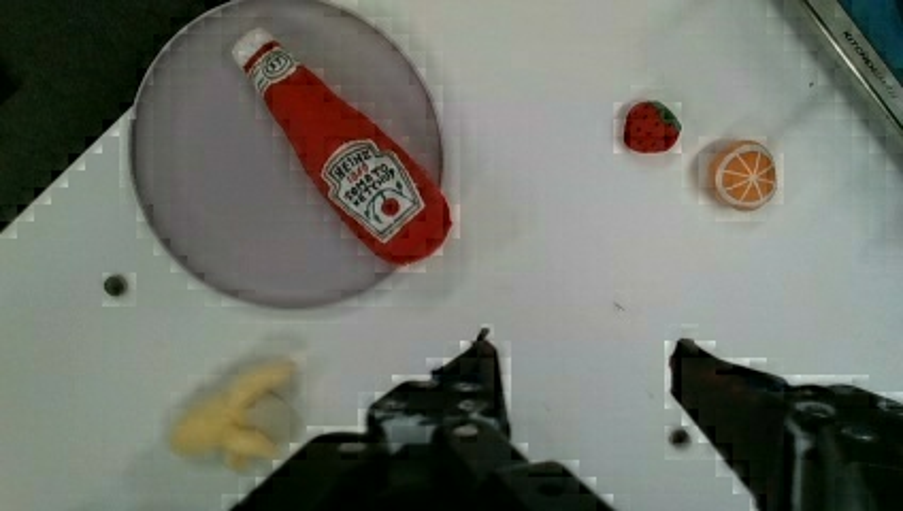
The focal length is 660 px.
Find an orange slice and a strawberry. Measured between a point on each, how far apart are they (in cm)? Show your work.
Orange slice: at (737, 177), depth ≈ 53.2 cm
Strawberry: at (650, 126), depth ≈ 53.9 cm
Gap across the image ≈ 8.0 cm
Depth gap = 53.9 − 53.2 = 0.7 cm
Total distance = √(gap across the image² + depth gap²) = √(8.0² + 0.7²) = 8.0 cm
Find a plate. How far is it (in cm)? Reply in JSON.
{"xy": [201, 233], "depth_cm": 51.0}
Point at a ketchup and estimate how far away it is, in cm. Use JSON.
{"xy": [339, 162], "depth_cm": 47.3}
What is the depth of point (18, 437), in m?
0.522
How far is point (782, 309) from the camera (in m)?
0.543
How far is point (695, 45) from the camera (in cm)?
54.6
